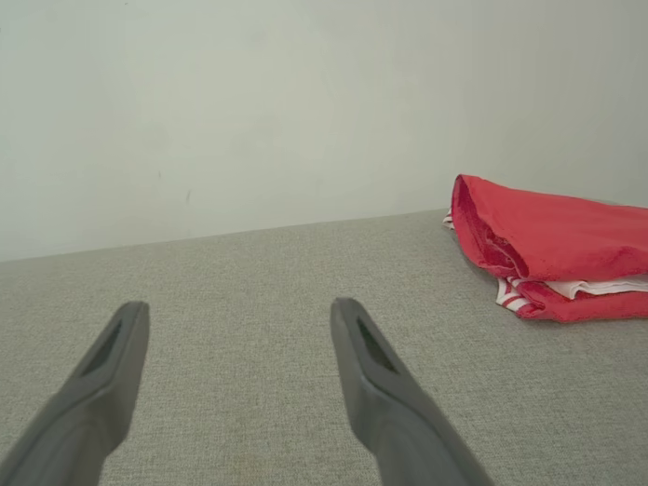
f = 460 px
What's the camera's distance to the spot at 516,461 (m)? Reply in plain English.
The camera is separated from the spot at 516,461 by 0.222 m.

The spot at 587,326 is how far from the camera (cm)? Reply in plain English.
The spot at 587,326 lies at roughly 30.8 cm from the camera.

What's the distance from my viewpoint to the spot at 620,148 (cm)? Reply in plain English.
The spot at 620,148 is at a depth of 65.7 cm.

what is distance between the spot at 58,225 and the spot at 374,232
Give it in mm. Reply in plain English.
The segment joining the spot at 58,225 and the spot at 374,232 has a length of 464 mm.

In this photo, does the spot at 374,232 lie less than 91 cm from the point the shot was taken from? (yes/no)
yes

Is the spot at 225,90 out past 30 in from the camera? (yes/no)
no

